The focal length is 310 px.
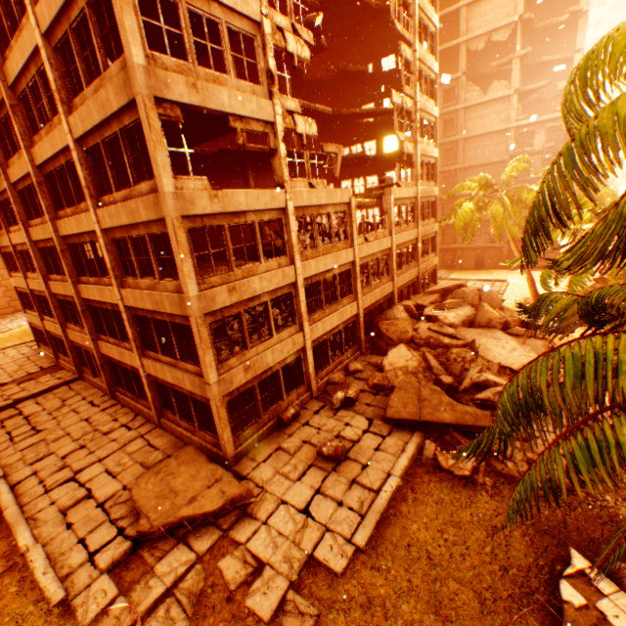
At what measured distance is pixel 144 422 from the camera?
48.3 ft

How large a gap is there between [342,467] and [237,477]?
3.74 meters

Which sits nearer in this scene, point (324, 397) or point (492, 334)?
point (324, 397)

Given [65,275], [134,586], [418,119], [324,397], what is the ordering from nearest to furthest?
1. [134,586]
2. [324,397]
3. [65,275]
4. [418,119]

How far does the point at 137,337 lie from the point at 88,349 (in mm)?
7643

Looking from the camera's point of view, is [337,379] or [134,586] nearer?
[134,586]

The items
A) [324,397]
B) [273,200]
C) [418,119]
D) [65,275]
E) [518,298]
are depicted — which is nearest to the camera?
[273,200]

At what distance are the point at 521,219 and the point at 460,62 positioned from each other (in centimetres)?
2402

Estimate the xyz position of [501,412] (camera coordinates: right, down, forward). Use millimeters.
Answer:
(1762, 929, 2930)

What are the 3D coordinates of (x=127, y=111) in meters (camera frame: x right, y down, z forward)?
(-5.18, -5.62, 8.75)

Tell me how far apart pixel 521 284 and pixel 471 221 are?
407 inches

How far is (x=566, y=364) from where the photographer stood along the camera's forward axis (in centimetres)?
245

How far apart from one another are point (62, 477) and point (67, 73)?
46.9ft

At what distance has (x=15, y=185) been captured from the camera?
1697 centimetres

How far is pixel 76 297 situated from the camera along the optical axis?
51.1 feet

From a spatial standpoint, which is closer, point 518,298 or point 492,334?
point 492,334

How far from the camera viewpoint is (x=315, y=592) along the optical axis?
7445mm

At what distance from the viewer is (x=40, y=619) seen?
7.37 metres

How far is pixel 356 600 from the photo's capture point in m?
7.23

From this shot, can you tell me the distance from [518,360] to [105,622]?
18.3m

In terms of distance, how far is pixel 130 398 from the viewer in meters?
16.3

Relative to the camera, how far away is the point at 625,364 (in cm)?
229

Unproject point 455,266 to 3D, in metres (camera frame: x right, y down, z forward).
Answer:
(18.56, -6.06, 40.81)
